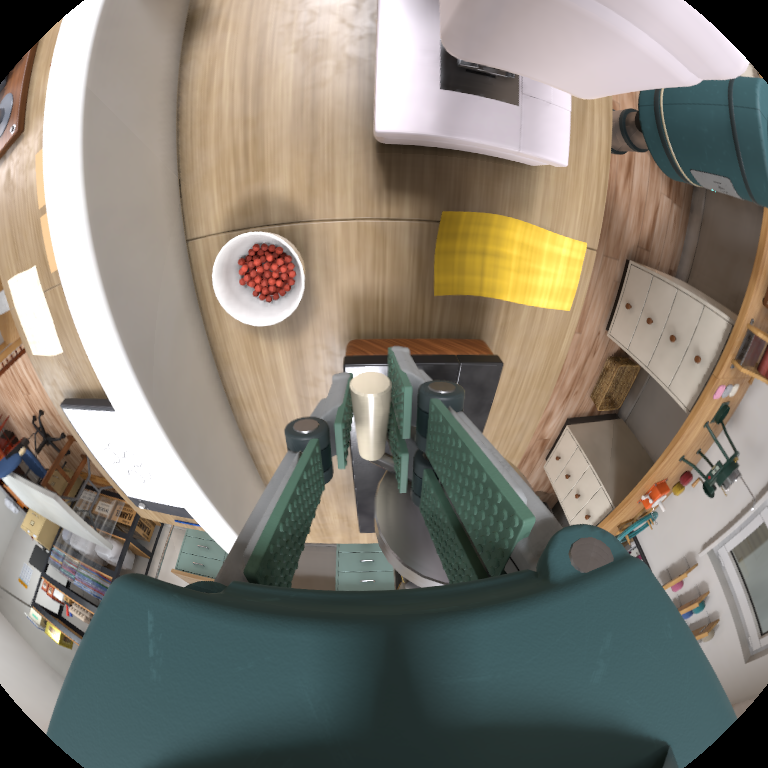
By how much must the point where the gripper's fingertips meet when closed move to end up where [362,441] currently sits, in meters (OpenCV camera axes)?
(-0.006, 0.023, 0.007)

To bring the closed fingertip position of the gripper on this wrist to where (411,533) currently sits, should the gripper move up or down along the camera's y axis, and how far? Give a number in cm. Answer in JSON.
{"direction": "down", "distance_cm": 7.8}

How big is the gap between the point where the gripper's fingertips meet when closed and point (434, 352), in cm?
16.3

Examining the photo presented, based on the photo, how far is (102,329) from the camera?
0.161 metres

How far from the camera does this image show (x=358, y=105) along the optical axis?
0.639 feet

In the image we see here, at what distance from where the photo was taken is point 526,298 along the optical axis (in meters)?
0.329

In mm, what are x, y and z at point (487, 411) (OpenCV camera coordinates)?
(127, 34, 344)

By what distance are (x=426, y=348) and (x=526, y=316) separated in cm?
14.8

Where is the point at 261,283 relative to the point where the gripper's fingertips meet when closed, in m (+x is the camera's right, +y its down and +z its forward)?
(-0.125, -0.122, 0.112)

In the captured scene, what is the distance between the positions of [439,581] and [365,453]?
0.094m

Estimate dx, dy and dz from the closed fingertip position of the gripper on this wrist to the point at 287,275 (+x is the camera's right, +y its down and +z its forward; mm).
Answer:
(-95, -129, 112)

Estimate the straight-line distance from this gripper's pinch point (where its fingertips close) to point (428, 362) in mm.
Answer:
140

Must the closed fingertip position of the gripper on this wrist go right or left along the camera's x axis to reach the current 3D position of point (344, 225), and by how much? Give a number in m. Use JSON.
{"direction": "left", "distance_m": 0.033}

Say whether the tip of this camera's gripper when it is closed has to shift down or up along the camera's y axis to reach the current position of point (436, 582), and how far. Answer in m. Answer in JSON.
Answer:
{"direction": "down", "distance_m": 0.099}

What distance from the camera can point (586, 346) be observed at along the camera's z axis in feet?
4.564

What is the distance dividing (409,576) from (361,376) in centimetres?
12.6

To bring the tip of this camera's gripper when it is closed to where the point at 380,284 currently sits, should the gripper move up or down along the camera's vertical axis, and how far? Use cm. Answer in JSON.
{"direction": "up", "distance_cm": 12.4}

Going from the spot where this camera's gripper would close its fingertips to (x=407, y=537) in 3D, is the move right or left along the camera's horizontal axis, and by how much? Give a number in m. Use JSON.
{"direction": "right", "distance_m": 0.022}

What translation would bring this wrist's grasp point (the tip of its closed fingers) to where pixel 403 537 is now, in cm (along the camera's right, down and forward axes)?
(1.9, 8.0, -1.5)

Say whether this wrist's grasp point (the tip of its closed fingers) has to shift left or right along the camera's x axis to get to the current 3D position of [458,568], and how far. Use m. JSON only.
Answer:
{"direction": "right", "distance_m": 0.033}
